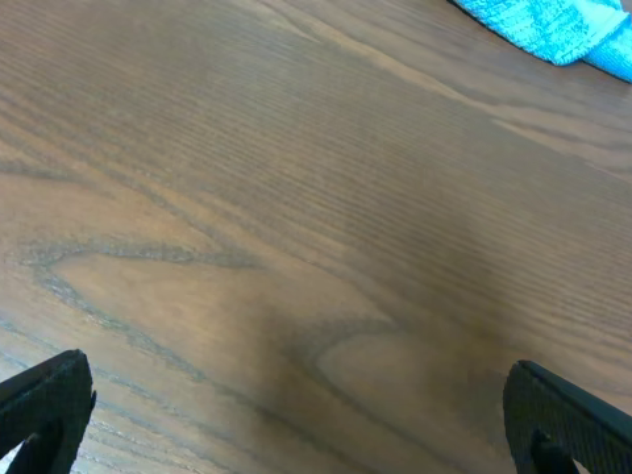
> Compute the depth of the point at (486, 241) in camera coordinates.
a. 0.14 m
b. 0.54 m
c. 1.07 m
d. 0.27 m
d
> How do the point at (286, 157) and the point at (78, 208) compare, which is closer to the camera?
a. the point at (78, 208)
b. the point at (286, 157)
a
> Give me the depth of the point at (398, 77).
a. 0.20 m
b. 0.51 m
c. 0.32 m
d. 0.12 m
c
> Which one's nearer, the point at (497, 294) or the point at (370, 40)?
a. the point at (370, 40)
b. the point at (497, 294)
b
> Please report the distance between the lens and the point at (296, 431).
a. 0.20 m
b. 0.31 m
a
